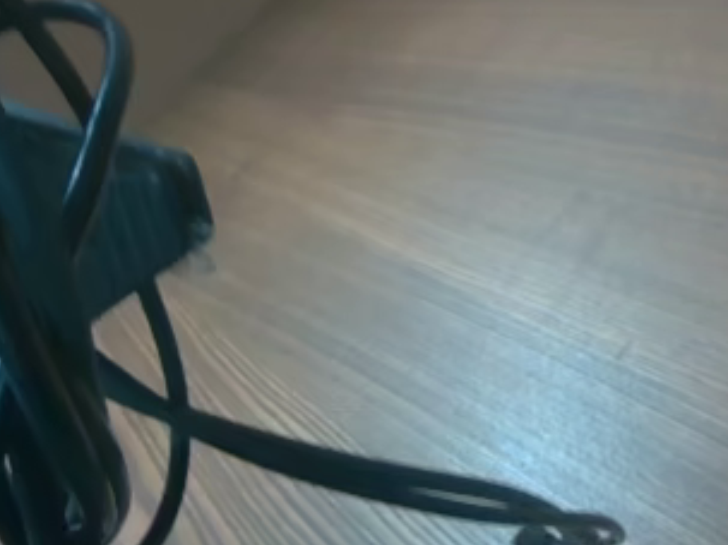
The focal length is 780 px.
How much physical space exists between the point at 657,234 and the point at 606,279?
0.042 meters

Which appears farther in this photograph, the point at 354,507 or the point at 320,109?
the point at 320,109

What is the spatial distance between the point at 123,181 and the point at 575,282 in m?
0.374

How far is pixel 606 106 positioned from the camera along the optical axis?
1.805ft

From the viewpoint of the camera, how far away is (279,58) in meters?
0.892

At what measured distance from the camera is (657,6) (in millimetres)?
591

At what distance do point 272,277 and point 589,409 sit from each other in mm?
313

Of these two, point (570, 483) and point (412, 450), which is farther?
point (412, 450)

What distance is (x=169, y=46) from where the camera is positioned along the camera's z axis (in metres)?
0.970

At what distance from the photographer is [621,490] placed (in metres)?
0.366

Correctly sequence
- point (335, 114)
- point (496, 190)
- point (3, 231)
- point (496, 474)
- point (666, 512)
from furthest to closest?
1. point (335, 114)
2. point (496, 190)
3. point (496, 474)
4. point (666, 512)
5. point (3, 231)

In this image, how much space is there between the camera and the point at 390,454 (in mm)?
462

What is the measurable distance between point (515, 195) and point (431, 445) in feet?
0.638

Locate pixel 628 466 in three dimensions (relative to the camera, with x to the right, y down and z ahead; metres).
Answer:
(0.132, 0.097, 0.371)

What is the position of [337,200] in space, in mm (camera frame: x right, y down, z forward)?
(-19, -59, 658)

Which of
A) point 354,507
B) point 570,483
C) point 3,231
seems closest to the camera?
point 3,231

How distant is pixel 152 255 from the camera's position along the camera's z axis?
13.5cm

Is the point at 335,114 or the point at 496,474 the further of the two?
the point at 335,114

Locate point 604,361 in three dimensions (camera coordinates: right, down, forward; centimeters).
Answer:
(13.3, 4.9, 41.8)

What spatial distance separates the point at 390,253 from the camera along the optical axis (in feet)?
1.900

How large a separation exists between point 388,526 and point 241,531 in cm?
10.7

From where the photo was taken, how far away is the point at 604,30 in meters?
0.610
